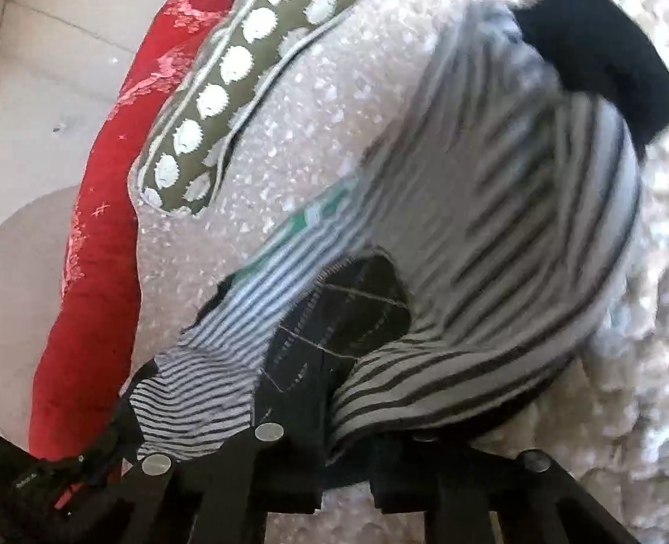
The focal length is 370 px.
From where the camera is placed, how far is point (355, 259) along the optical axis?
0.17 m

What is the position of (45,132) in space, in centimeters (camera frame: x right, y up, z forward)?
(-171.7, 81.0, 154.1)

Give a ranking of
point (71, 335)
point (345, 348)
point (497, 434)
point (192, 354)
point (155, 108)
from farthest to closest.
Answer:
point (155, 108), point (71, 335), point (192, 354), point (345, 348), point (497, 434)

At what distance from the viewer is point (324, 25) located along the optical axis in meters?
0.31

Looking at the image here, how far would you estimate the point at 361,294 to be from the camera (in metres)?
0.16

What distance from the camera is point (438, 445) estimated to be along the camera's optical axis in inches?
3.19

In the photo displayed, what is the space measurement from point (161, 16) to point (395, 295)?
1314mm

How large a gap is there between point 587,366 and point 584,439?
22 millimetres

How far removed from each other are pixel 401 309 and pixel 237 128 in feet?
1.15

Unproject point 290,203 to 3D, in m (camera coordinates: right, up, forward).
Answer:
(-0.031, 0.048, 0.255)

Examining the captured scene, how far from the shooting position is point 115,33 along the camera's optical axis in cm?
155.4

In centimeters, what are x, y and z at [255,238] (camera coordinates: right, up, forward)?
(-6.2, 2.6, 27.9)

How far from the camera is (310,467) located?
0.243 ft

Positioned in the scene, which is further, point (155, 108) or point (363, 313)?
point (155, 108)

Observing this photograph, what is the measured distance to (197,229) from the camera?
1.491ft

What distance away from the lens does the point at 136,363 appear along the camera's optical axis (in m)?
0.53

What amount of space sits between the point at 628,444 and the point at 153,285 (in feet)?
2.06

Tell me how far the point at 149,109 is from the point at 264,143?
547 mm

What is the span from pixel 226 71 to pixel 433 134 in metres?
0.28

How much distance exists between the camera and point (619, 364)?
7.8 cm

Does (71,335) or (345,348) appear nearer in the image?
(345,348)

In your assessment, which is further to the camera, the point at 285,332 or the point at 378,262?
the point at 285,332

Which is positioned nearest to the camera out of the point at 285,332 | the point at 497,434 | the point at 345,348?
the point at 497,434
